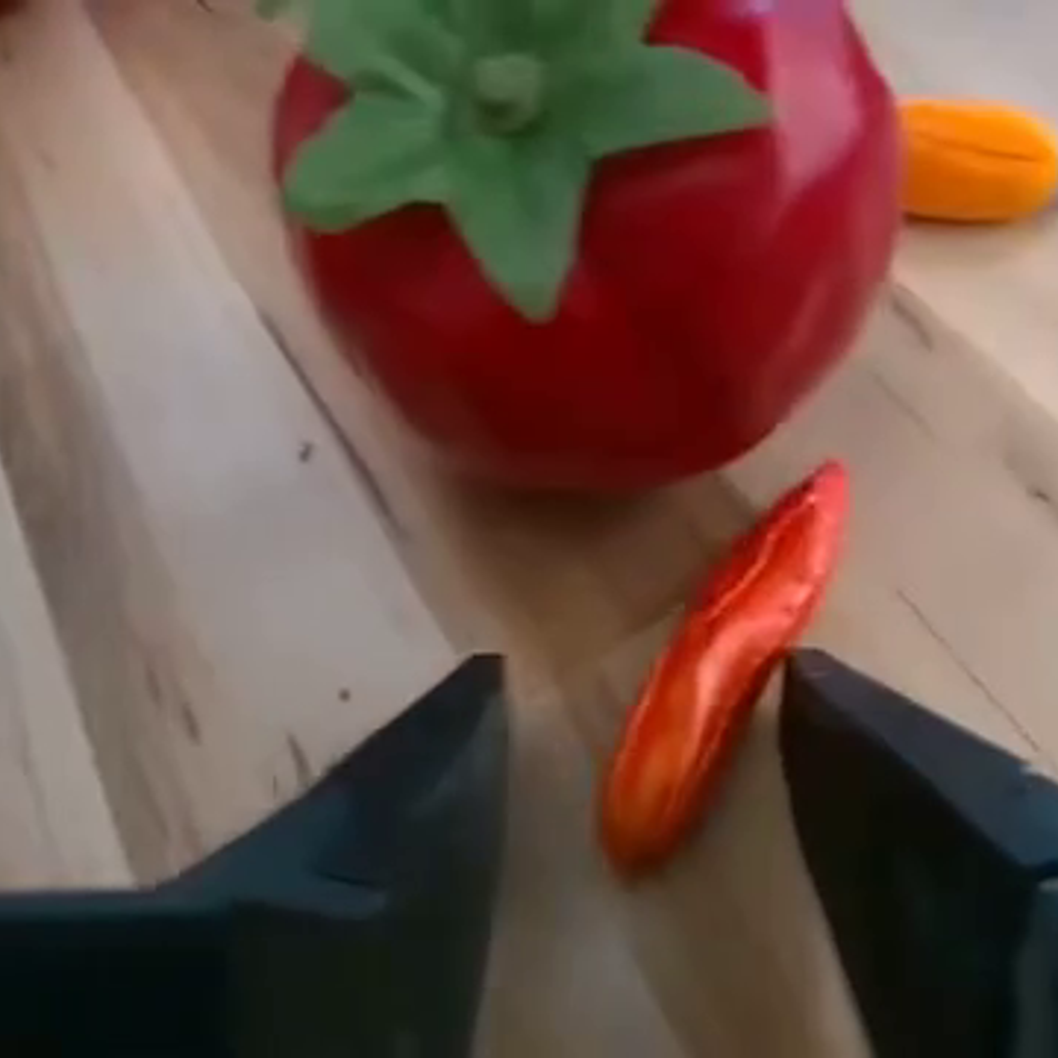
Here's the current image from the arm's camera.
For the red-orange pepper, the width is 1.1 cm.
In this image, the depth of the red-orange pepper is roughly 11.1 cm.
